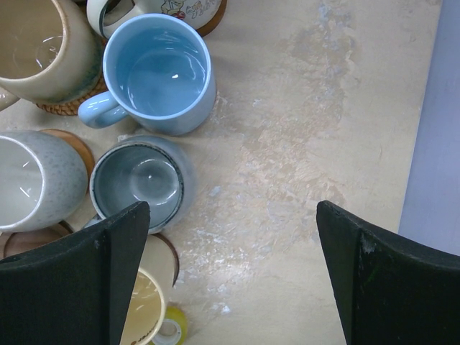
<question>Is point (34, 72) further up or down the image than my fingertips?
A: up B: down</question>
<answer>A</answer>
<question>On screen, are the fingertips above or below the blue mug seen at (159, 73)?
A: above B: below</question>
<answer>B</answer>
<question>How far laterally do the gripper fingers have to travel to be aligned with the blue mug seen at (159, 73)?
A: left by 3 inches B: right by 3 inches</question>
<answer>A</answer>
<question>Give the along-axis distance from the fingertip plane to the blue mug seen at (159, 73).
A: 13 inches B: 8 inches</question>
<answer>B</answer>
